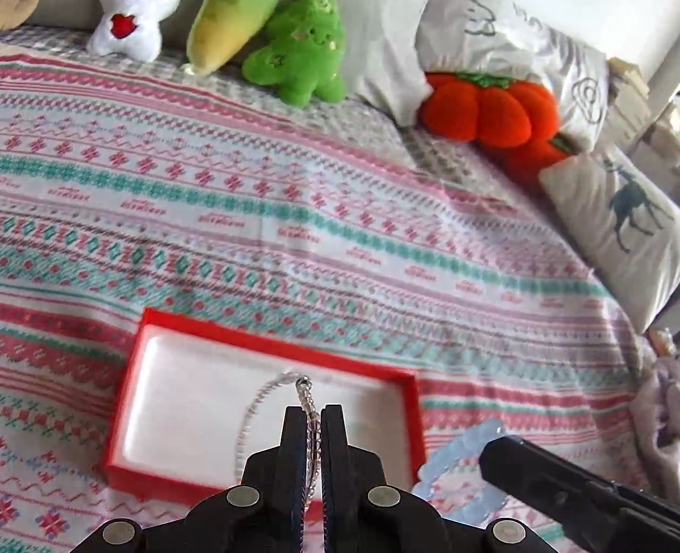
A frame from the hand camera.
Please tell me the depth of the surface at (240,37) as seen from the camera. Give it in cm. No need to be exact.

48 centimetres

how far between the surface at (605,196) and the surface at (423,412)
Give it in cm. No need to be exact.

69 centimetres

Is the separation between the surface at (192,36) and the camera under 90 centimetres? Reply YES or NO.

YES

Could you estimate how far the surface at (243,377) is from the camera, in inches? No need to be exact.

9 inches

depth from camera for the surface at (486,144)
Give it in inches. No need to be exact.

30 inches

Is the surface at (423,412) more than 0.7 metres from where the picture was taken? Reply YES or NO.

NO

